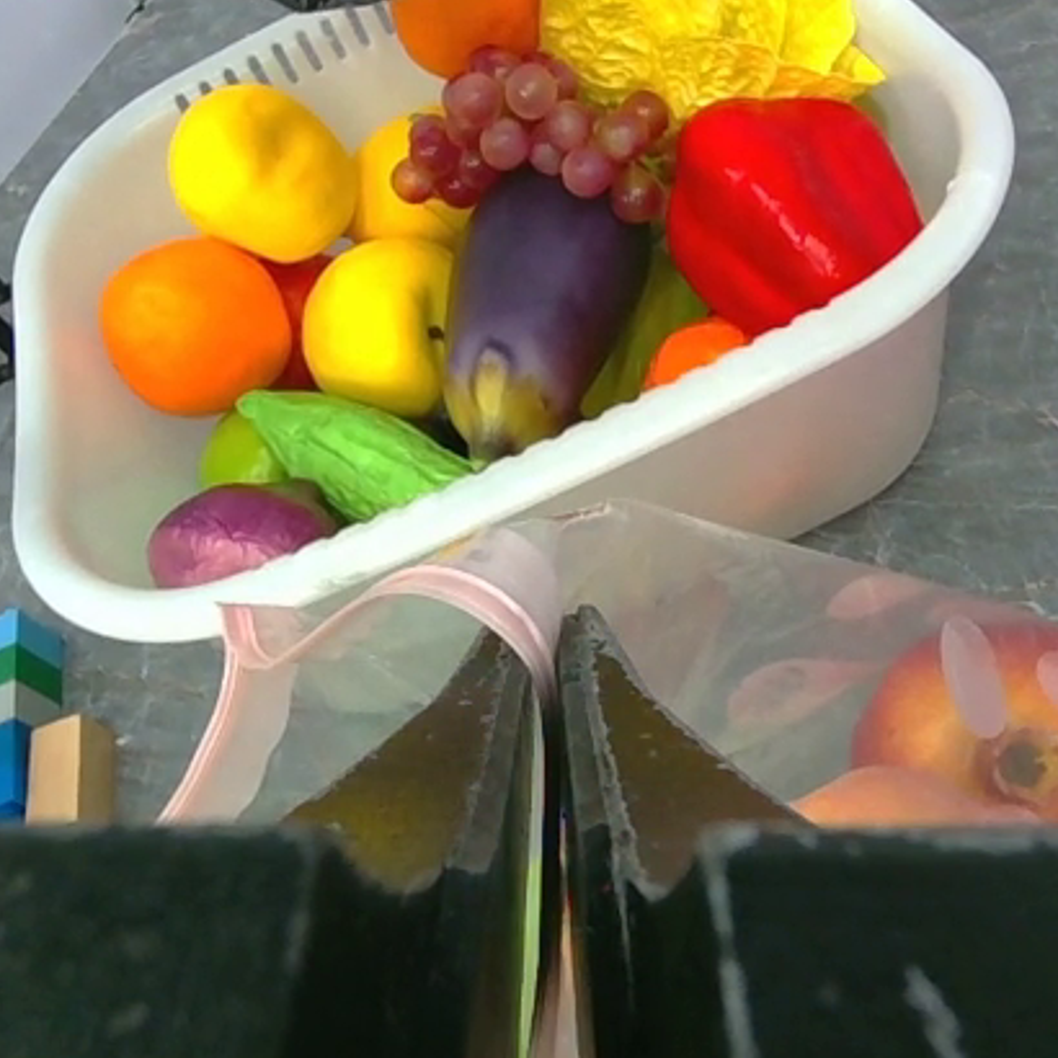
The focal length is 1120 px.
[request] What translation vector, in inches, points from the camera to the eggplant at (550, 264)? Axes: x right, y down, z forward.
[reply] (-0.1, -3.3, 15.6)
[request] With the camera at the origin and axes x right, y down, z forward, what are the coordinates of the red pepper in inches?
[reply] (2.8, -3.5, 13.3)
